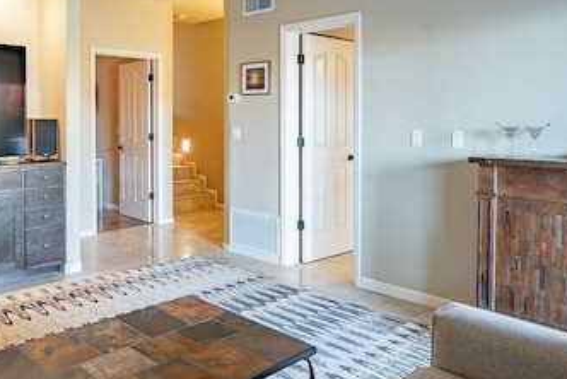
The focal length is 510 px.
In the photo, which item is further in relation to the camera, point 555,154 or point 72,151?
point 72,151

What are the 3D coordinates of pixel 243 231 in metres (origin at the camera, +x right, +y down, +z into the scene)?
(-0.41, 0.39, 5.16)

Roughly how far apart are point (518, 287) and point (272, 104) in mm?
2611

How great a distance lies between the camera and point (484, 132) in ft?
11.1

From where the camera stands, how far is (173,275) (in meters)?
4.37

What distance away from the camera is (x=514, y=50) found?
10.5ft

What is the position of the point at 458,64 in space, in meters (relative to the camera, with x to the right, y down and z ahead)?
(1.19, -0.87, 3.46)

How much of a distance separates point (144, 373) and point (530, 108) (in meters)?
2.67

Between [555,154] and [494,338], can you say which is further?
[555,154]

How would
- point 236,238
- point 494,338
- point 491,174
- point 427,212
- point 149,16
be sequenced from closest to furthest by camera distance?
point 494,338 < point 491,174 < point 427,212 < point 236,238 < point 149,16

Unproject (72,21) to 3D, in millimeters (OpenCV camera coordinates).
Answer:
(-1831, -1461, 4228)

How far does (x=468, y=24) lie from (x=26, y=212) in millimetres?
3670

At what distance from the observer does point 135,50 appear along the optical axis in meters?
6.09

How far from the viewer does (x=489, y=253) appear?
3.07 m

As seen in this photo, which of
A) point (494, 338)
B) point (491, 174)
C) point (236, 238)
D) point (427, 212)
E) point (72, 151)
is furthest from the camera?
point (236, 238)

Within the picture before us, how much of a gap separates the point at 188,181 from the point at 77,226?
3.07 metres

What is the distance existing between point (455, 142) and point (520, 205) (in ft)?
2.36

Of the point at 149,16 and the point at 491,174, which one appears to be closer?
the point at 491,174

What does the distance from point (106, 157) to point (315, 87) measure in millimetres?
3925

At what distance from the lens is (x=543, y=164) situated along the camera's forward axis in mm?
2801

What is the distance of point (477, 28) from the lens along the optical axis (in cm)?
335

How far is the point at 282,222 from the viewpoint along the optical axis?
4804mm

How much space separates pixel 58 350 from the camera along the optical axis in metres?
1.99
